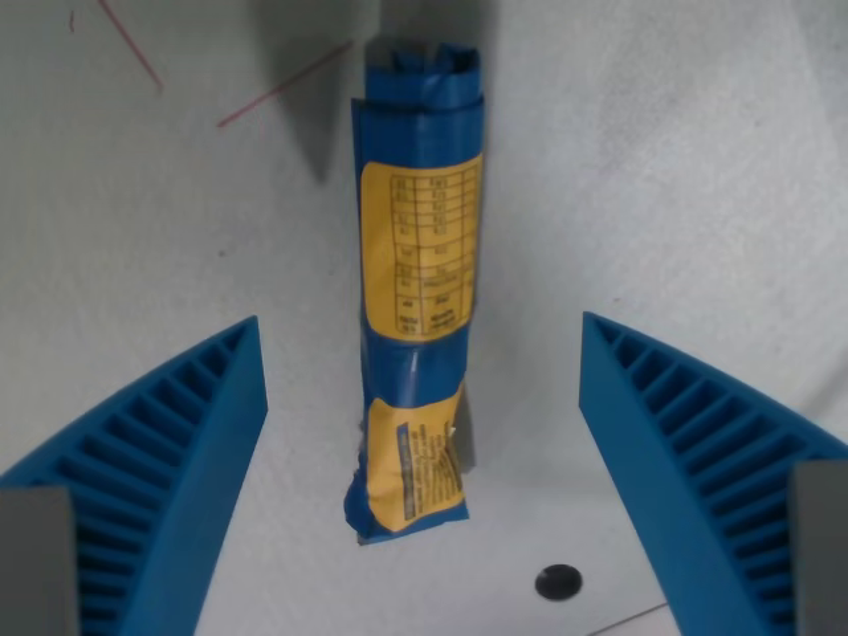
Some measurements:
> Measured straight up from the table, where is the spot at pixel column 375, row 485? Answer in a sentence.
Relative to the table, the height of the spot at pixel column 375, row 485 is 3.0 cm.
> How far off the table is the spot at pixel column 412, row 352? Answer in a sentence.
Relative to the table, the height of the spot at pixel column 412, row 352 is 3.5 cm.
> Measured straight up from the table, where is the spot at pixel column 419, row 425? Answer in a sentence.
The spot at pixel column 419, row 425 is 3.5 cm above the table.
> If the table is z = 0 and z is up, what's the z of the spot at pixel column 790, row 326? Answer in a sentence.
Measured up from the table, the spot at pixel column 790, row 326 is at 0.0 cm.
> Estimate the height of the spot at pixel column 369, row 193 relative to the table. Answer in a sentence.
Measured up from the table, the spot at pixel column 369, row 193 is at 2.9 cm.
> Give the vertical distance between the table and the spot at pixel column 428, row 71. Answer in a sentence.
Relative to the table, the height of the spot at pixel column 428, row 71 is 3.3 cm.
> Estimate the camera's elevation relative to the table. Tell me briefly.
The camera is 23.2 cm above the table.
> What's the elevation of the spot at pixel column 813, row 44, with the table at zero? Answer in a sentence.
The spot at pixel column 813, row 44 is 0.0 cm above the table.
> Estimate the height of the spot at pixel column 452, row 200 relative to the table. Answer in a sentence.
The spot at pixel column 452, row 200 is 3.5 cm above the table.
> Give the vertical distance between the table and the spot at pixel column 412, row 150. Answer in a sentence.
Relative to the table, the height of the spot at pixel column 412, row 150 is 3.6 cm.
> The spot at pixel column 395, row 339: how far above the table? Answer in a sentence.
The spot at pixel column 395, row 339 is 3.4 cm above the table.
